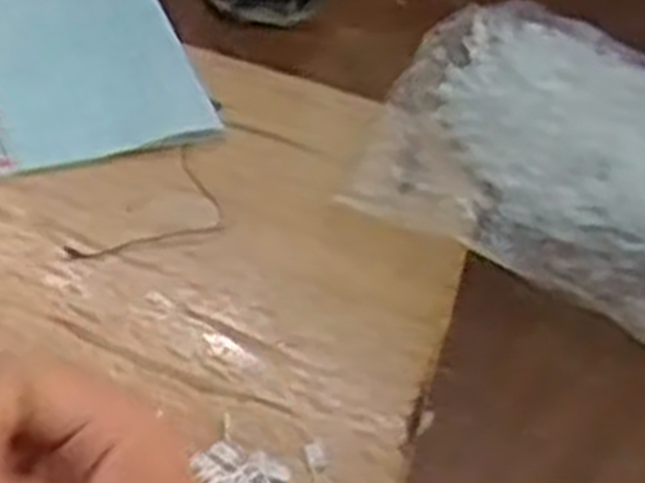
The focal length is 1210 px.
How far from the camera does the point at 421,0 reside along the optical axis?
0.705 m

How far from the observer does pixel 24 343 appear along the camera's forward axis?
1.574 feet

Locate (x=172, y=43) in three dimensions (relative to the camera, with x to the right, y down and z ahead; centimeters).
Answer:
(-7.7, -10.3, 61.9)

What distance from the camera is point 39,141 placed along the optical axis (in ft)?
1.838

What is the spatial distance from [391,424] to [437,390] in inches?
1.10

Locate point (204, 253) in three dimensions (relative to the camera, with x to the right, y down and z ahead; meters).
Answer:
(-0.052, 0.005, 0.535)

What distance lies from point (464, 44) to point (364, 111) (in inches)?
2.68

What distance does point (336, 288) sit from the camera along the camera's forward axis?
53.4 cm

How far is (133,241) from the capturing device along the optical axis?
53.4 cm

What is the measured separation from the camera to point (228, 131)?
582 mm

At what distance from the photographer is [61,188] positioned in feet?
1.795

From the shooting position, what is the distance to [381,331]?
1.719 ft

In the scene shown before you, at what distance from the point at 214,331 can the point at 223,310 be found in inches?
0.47

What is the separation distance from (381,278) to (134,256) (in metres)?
0.107

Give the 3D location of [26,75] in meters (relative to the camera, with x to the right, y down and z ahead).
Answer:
(-0.147, -0.083, 0.587)

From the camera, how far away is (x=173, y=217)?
54.6 cm

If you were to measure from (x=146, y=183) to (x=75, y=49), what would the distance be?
0.103 metres
